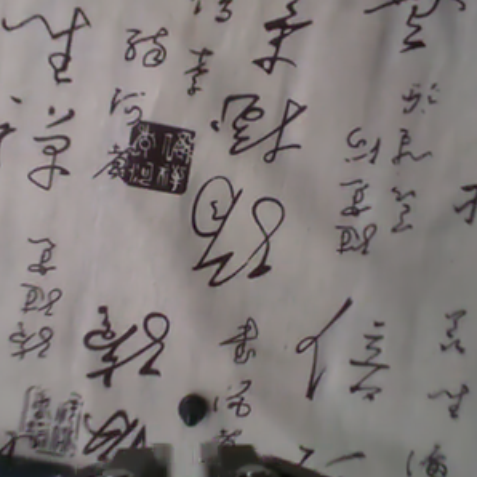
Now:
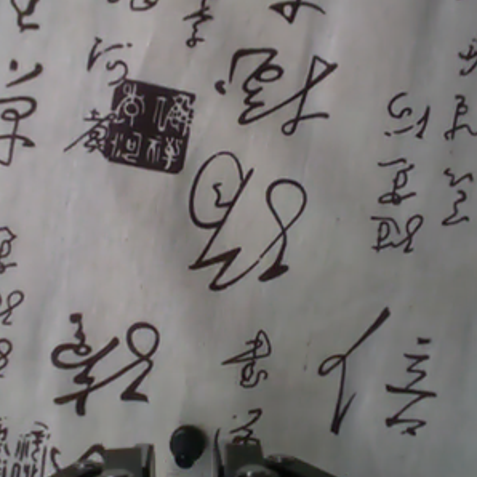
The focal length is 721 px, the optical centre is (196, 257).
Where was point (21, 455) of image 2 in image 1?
[60, 419]
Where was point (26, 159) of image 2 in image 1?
[62, 184]
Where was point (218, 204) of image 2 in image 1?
[214, 217]
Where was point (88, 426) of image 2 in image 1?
[113, 396]
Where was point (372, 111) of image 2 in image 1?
[334, 142]
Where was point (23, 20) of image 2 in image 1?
[58, 75]
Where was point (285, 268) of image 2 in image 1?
[268, 267]
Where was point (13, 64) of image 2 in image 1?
[51, 110]
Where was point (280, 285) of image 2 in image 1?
[265, 281]
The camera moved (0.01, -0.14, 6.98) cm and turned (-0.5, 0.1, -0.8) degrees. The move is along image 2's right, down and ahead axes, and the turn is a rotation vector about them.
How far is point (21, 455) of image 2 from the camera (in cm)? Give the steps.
In image 1: (60, 419)
Lens distortion: small
Corrected for the turn = (60, 419) rotated by (0.5, -0.1, 0.8) degrees = (57, 411)
Disparity in y = 411 - 455 = -44 px
Pixels from centre = 411 - 257 = 154 px
Depth = (focal length * move down - pixels from centre * move ahead) / disparity = (721 * (-0.14) - 154 * 6.98) / (-44) = (-100.94 - 1074.92) / (-44) = -1175.86 / (-44) = 26.7 cm
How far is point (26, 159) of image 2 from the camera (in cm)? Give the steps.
In image 1: (62, 184)
Lens distortion: small
Corrected for the turn = (62, 184) rotated by (0.5, -0.1, 0.8) degrees = (62, 176)
Disparity in x = 62 - 26 = 36 px
Pixels from centre = 62 - 196 = -134 px
Depth = (focal length * move right - pixels from centre * move ahead) / disparity = (721 * 0.01 - (-134) * 6.98) / 36 = (7.21 - (-935.32)) / 36 = 942.53 / 36 = 26.2 cm
